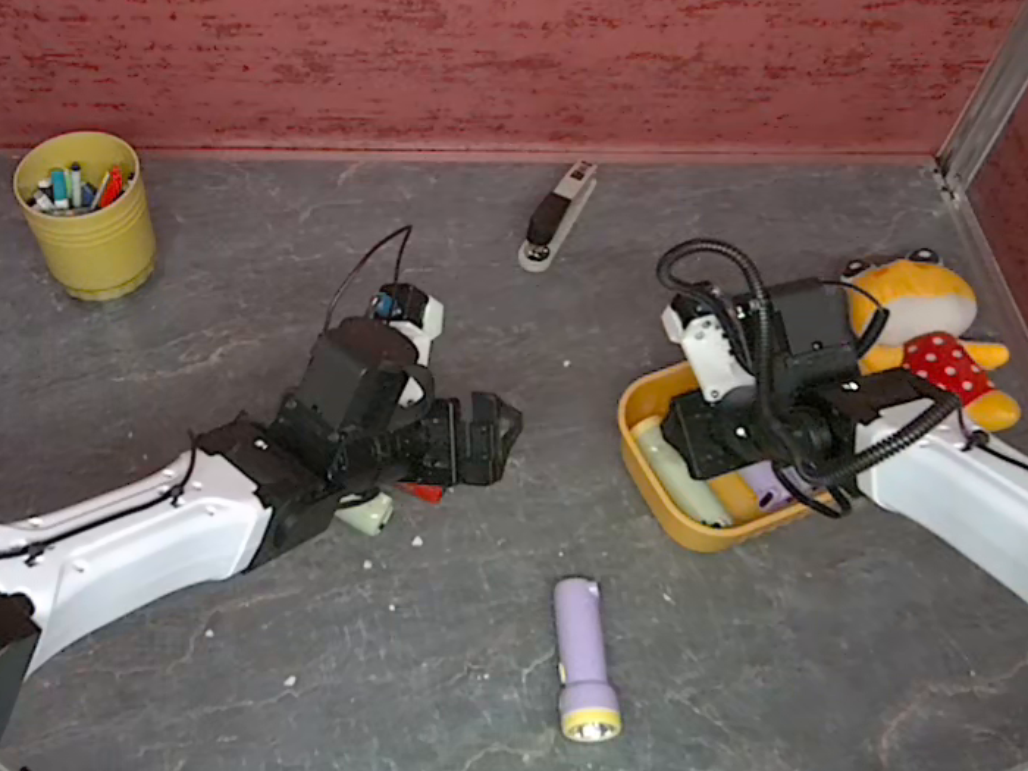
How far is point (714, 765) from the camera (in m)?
0.827
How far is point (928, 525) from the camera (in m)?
0.597
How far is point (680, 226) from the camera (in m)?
1.179
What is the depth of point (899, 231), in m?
1.182
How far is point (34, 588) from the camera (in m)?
0.478
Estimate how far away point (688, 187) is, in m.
1.219
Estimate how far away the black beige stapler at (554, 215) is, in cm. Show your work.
Edges: (527, 270), (582, 160)
Physical size ≈ 13.9 cm
Size in the image = √((582 - 527)² + (270 - 160)²) = 123 px
Focal length ≈ 1060 px
Depth = focal length × physical size / size in the image = 1060 × 13.9 / 123 = 119.8 cm
